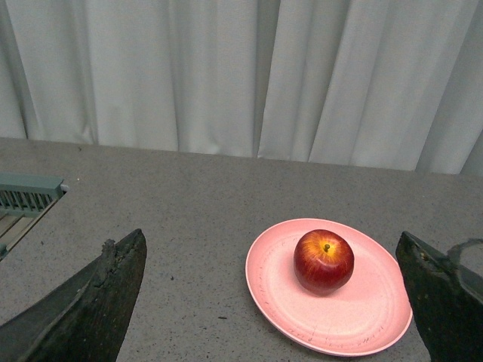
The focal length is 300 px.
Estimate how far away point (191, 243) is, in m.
0.489
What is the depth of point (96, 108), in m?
0.715
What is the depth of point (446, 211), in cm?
60.5
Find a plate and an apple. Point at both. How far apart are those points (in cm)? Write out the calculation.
Plate: pixel (364, 317), depth ≈ 38.7 cm
Apple: pixel (322, 254), depth ≈ 38.4 cm
Difference in the image plane ≈ 10.0 cm
Depth difference = 38.7 − 38.4 = 0.3 cm
Straight-line distance = √(difference in the image plane² + depth difference²) = √(10.0² + 0.3²) = 10.0 cm
